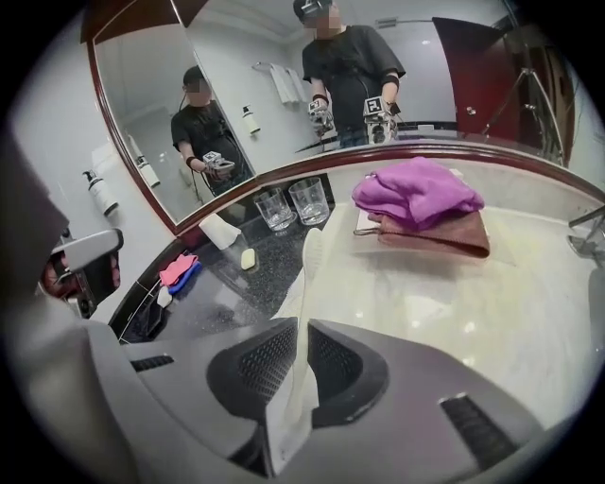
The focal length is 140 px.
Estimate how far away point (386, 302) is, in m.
0.16
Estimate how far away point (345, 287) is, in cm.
19.6
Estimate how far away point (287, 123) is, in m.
0.92
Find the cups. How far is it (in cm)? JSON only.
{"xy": [274, 208], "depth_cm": 34.1}
